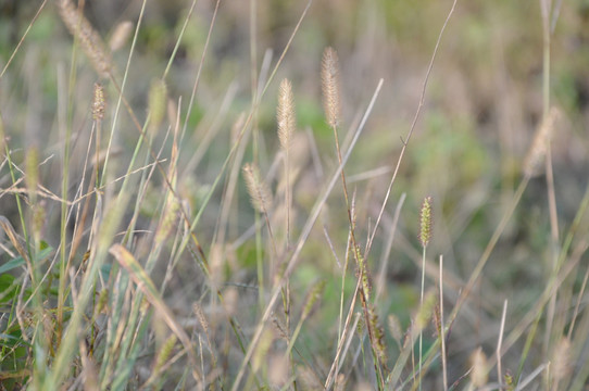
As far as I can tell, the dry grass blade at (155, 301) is 67.0 centimetres from the camera.
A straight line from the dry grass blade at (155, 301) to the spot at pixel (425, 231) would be 20.1 centimetres long.
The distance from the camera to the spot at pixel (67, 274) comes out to 72.0 centimetres.
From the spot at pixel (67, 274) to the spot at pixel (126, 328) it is 5.6 centimetres.
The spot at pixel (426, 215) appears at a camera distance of 72.9 centimetres.
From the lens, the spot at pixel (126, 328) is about 72.1 centimetres away.
